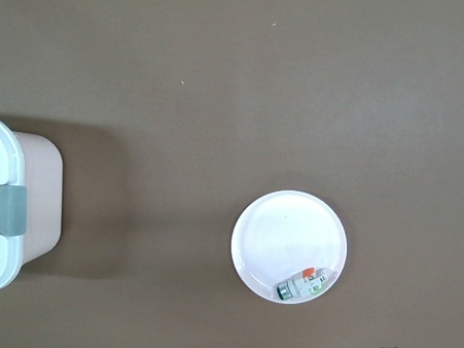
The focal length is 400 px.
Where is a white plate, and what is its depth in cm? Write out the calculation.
Location: (282, 231)
Edges: (230, 247), (347, 247)
Apparent span = 347 - 230 = 117 px
Actual span: about 18.6 cm
Depth = focal length * actual span / apparent span = 400 * 18.6 / 117 = 63.6 cm
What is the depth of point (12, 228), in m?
0.506
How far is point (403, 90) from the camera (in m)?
0.611
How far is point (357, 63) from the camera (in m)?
0.610
